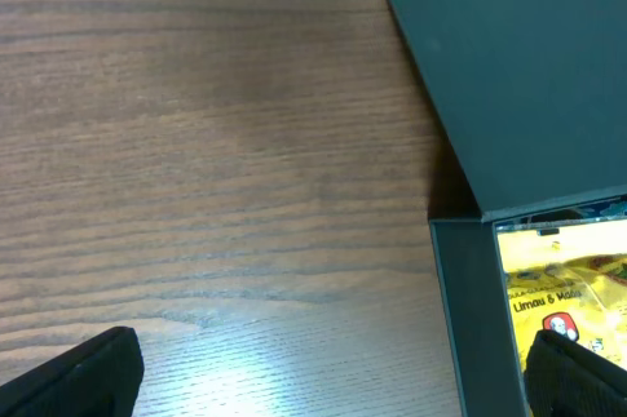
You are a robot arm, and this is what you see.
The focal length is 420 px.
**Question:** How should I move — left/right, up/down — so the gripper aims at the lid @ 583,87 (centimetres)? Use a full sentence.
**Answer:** Aiming the tool tip at the lid @ 583,87 without moving forward requires 15.4 cm to the right and 2.4 cm up.

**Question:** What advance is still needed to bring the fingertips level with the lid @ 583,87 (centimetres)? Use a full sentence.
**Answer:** Along the tool axis, the lid @ 583,87 sits beyond the tool tip by 18.7 cm.

